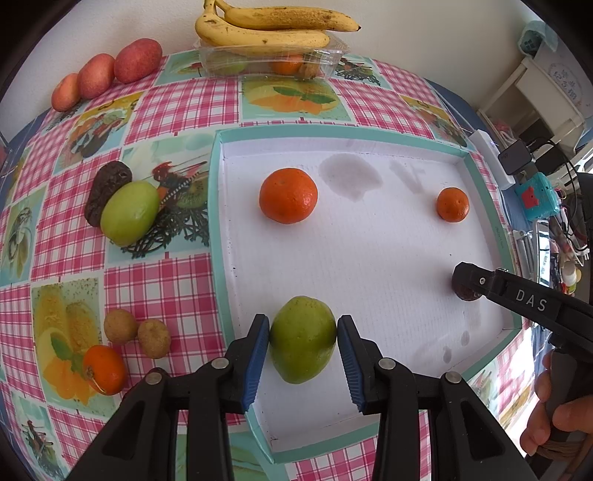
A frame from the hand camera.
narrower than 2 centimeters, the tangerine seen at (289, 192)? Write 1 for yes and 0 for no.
0

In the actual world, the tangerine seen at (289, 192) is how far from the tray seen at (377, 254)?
Close to 85 millimeters.

